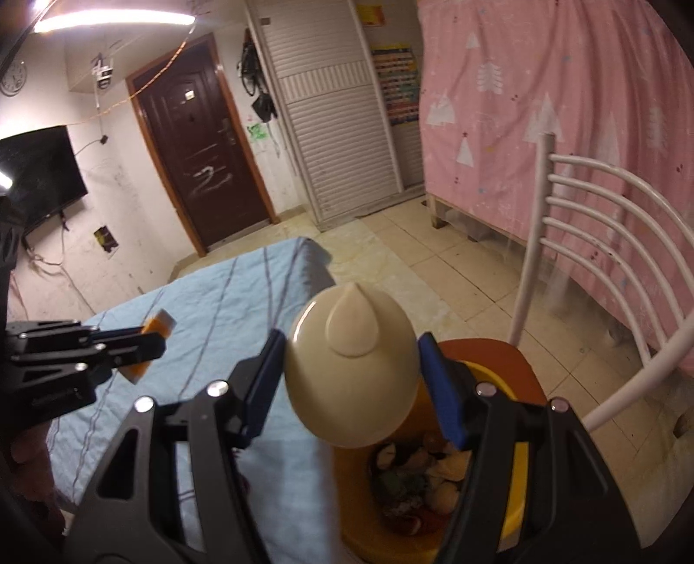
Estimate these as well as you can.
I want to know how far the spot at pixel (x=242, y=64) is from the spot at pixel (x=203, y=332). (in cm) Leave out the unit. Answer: 190.9
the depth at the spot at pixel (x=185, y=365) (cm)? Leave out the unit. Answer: 22.5
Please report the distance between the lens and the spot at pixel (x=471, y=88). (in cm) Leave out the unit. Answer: 95.1
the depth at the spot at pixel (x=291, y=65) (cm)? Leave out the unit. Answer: 136.9
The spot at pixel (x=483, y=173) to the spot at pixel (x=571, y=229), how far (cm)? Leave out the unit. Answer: 96.1
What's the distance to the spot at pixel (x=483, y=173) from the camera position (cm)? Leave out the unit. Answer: 110.6
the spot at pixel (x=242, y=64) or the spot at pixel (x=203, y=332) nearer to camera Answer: spot at pixel (x=203, y=332)
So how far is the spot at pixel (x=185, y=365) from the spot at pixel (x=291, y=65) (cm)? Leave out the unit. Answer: 190.1
